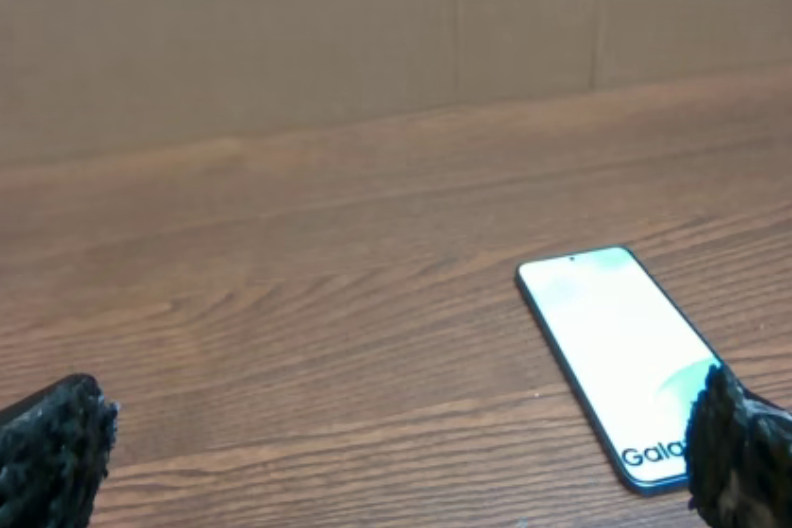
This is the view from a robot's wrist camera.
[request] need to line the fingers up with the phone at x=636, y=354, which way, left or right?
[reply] Right
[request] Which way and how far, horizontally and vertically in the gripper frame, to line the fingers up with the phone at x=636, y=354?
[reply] Right: 11.9 cm and down: 14.4 cm
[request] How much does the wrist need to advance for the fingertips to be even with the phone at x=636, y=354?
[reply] 17.9 cm
